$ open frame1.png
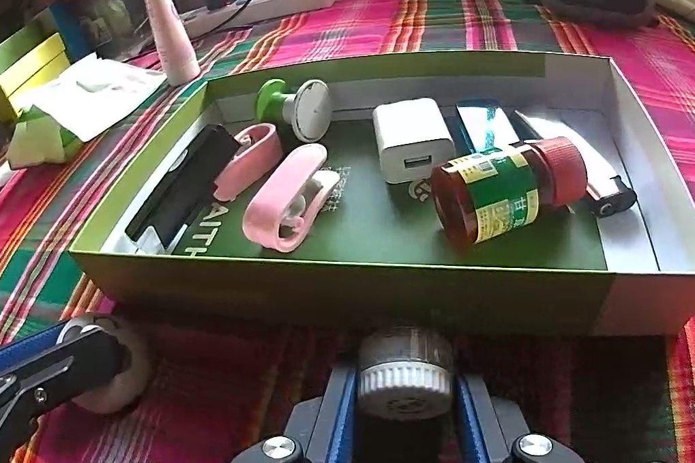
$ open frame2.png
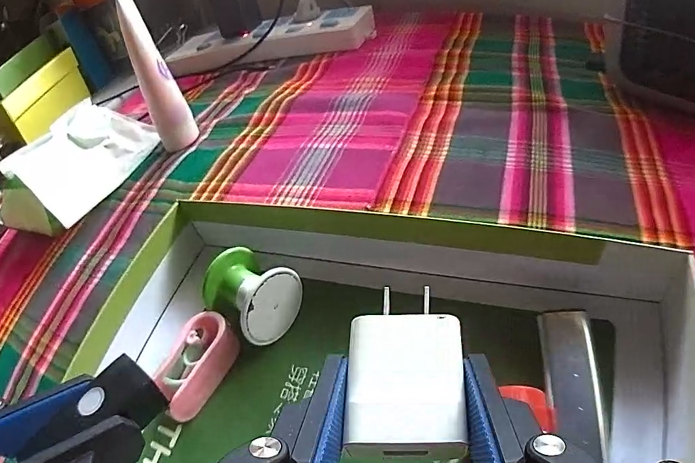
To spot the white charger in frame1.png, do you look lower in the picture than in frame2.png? No.
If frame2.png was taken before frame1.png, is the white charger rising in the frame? Yes.
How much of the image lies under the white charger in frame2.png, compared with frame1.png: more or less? Less.
